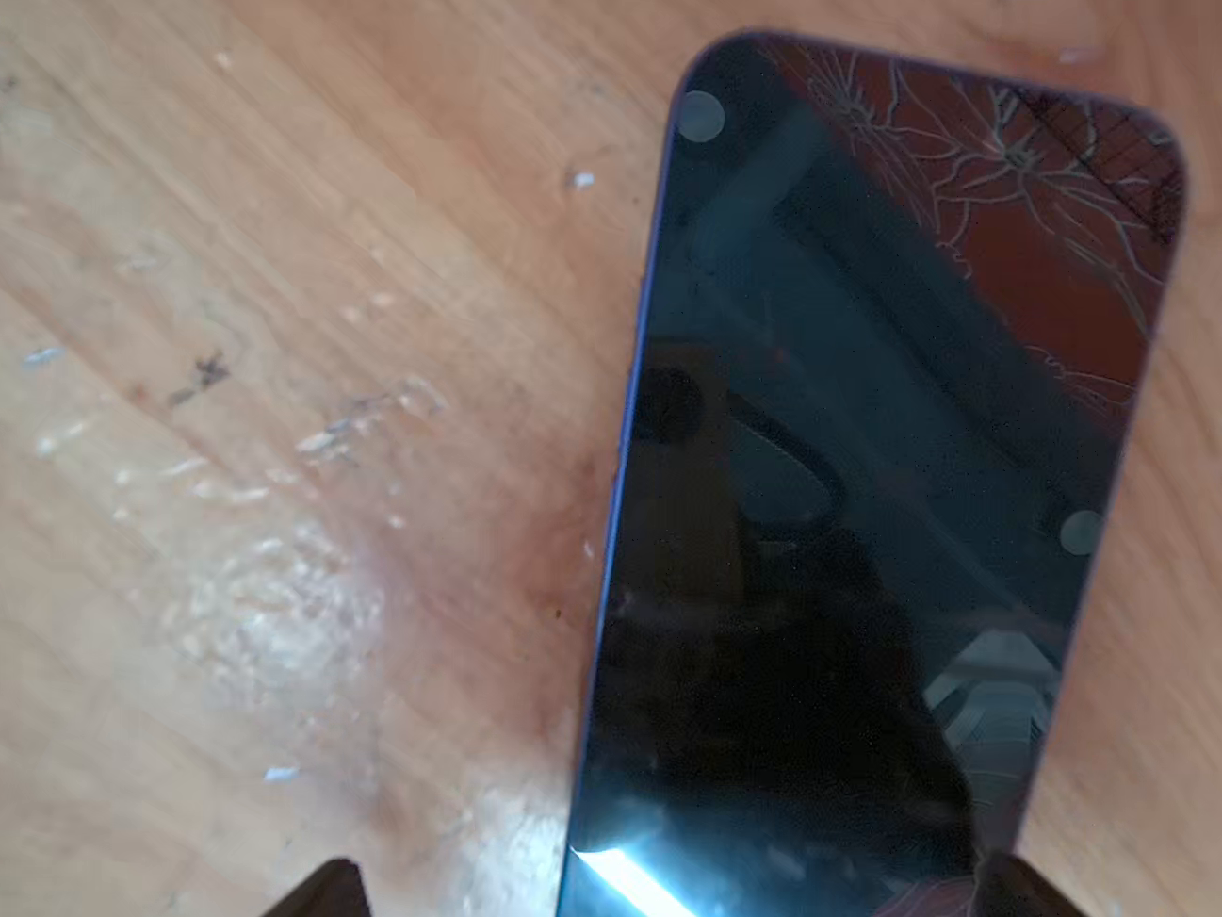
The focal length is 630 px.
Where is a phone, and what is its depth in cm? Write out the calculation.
Pixel: (915, 242)
Opposite edges: (613, 531), (1077, 605)
Size in pixels = sqrt((1077 - 613)**2 + (605 - 531)**2) = 470 px
Physical size ~ 7.3 cm
Distance = focal length * physical size / size in pixels = 630 * 7.3 / 470 = 9.8 cm
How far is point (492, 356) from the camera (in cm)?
9.4
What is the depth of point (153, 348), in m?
0.09
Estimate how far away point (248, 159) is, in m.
0.09
